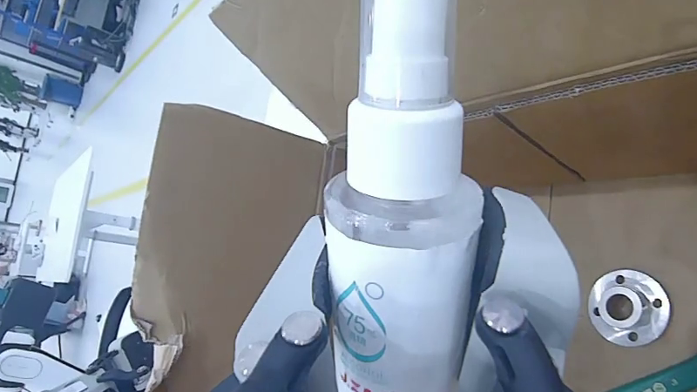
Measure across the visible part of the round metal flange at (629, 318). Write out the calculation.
Physical size ≈ 5.7 cm
Endpoints: (629, 269), (629, 347)
Apparent size = 347 − 269 = 78 px
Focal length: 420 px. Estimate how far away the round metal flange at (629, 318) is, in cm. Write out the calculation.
Depth = focal length × physical size / apparent size = 420 × 5.7 / 78 = 30.7 cm
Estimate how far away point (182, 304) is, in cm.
26.8
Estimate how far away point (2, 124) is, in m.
4.809
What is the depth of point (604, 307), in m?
0.313
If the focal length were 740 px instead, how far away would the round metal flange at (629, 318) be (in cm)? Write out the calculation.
Depth = focal length × physical size / apparent size = 740 × 5.7 / 78 = 54.1 cm
